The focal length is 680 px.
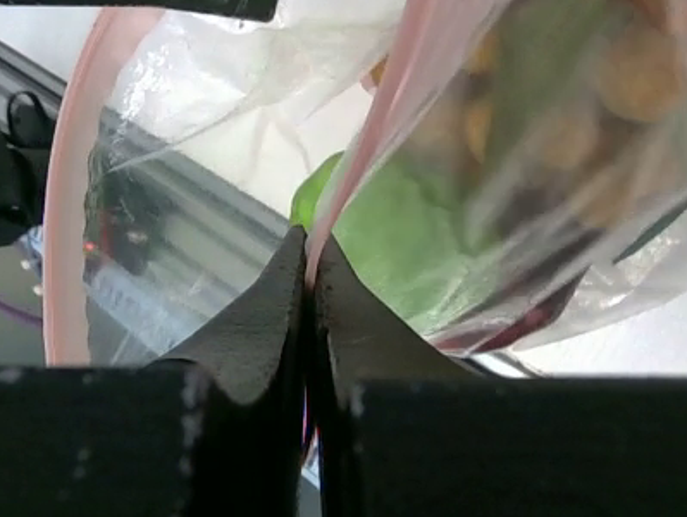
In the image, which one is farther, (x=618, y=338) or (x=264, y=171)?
(x=264, y=171)

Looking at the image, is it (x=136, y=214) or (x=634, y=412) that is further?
(x=136, y=214)

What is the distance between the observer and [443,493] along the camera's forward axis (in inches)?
1.32

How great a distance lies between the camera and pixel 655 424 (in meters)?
0.036

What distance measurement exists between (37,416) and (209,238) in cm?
45.4

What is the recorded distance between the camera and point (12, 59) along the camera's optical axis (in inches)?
22.46

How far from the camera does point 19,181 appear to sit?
19.21 inches

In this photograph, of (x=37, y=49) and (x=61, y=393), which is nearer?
(x=61, y=393)

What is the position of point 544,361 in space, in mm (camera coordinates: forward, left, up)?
(383, -111, -56)

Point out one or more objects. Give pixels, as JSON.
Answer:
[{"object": "green round fruit", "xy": [398, 226]}, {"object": "zipper", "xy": [398, 97]}]

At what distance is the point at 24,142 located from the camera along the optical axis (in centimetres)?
52.6

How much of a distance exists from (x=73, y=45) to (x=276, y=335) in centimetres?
52.8

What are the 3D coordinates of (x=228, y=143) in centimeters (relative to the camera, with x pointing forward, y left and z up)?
(46.3, 8.1, 8.0)

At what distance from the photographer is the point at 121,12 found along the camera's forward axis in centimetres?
16.3

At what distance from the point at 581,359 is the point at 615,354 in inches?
0.71

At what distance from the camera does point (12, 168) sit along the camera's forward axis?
1.597 ft

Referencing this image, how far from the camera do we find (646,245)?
339mm

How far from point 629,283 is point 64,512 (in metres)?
0.351
